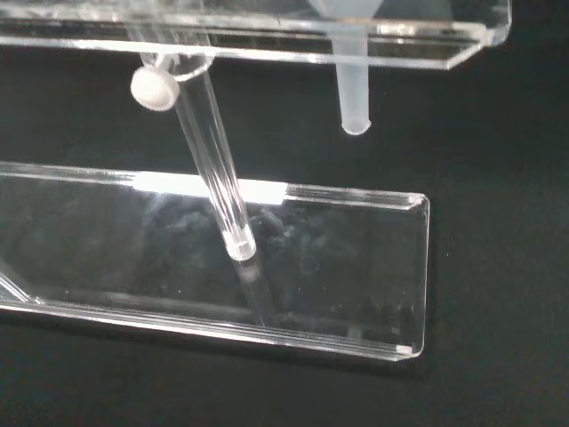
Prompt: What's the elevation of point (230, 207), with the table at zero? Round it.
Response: 5 cm.

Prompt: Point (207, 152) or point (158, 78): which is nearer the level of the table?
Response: Point (207, 152).

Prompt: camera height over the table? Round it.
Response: 26 cm.

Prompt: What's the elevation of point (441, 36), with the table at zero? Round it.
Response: 18 cm.

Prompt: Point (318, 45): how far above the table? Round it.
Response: 17 cm.

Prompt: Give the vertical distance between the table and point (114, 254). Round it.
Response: 0 cm.

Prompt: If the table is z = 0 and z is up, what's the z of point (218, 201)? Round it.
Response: 6 cm.

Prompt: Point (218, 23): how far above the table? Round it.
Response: 18 cm.

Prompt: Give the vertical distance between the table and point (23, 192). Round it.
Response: 0 cm.

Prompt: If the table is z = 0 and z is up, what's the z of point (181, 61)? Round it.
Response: 15 cm.

